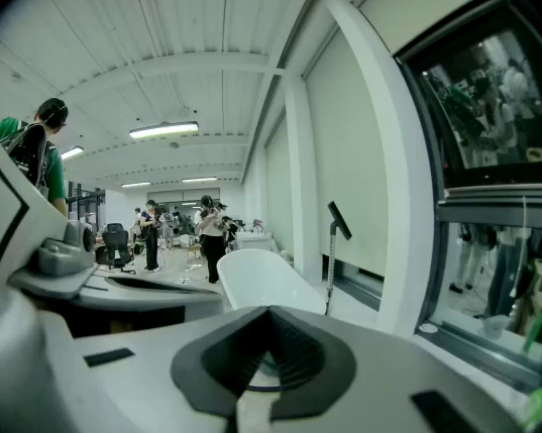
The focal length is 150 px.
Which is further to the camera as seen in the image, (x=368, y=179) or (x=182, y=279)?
(x=182, y=279)

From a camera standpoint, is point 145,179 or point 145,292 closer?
point 145,292

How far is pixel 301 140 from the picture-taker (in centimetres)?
131.3

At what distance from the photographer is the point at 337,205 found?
1.059 metres

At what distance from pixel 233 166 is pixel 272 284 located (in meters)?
4.337

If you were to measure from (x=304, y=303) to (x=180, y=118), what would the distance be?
330.8cm

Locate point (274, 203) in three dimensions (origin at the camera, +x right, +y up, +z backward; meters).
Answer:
(0.054, 0.236, -2.718)

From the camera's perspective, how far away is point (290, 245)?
2047 millimetres

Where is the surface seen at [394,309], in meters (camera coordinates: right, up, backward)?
(0.467, -0.341, -0.421)

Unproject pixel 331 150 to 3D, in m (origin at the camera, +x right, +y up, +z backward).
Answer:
(0.466, 0.512, -1.097)

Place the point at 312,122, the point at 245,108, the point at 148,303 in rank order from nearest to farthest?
the point at 148,303, the point at 312,122, the point at 245,108

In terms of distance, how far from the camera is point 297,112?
1320mm

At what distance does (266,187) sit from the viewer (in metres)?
3.138

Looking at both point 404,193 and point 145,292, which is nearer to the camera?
point 145,292

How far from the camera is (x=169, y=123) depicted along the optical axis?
6.359ft

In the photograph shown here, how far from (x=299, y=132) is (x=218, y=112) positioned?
185.7 centimetres

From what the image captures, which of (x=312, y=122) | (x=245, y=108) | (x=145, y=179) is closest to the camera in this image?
(x=312, y=122)

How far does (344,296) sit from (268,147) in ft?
9.318

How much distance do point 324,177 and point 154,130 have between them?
2616 mm

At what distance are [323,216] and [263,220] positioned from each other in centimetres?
195.0

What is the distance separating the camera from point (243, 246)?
7.169 feet

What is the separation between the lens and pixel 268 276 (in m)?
1.498

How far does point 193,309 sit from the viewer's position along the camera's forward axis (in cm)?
8.0
